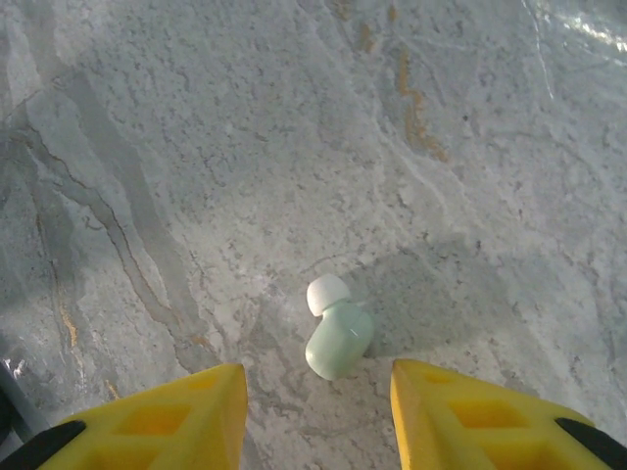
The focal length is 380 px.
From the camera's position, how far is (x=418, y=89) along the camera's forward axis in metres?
0.11

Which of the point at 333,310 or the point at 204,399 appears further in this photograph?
the point at 333,310

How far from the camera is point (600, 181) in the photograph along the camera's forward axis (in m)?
0.09

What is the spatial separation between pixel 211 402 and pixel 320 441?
0.06m

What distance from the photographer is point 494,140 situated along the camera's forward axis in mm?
101

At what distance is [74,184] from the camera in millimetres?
145

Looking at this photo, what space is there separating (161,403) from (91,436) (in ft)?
0.04

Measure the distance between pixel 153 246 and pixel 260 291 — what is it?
4.4 centimetres

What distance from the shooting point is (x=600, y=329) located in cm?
9.3

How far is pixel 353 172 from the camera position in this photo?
0.11 metres

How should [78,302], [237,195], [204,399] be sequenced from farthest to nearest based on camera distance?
[78,302], [237,195], [204,399]

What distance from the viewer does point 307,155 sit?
117mm

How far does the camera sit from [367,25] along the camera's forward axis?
111mm

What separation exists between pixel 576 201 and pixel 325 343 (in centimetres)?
7.4

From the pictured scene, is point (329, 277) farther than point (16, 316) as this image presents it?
No

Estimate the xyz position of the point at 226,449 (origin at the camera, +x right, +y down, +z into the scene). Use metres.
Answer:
(-0.018, 0.043, 0.076)

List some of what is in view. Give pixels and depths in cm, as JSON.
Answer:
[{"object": "mint earbud", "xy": [338, 333], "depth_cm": 10.3}]

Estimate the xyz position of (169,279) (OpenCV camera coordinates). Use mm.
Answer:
(-50, 15, 131)
